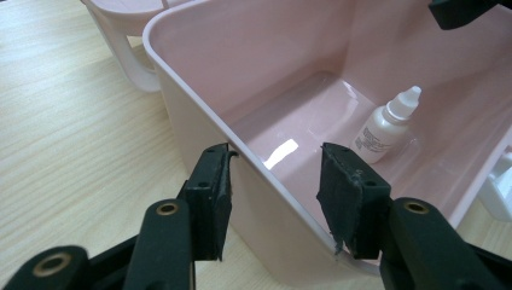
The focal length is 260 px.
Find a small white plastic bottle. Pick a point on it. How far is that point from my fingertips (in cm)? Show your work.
Where the fingertips would meet: pixel (278, 162), depth ≈ 11.4 cm
Small white plastic bottle: pixel (383, 129), depth ≈ 21.6 cm
Ahead = object depth − fingertip depth = 21.6 − 11.4 = 10.2 cm
Right of the fingertips ≈ 9.6 cm
Down from the fingertips ≈ -2.0 cm
Total distance = √(ahead² + right² + down²) = √(10.2² + 9.6² + (-2.0)²) = 14.1 cm
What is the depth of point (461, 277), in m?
0.047
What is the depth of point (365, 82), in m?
0.295
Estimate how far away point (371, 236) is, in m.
0.069
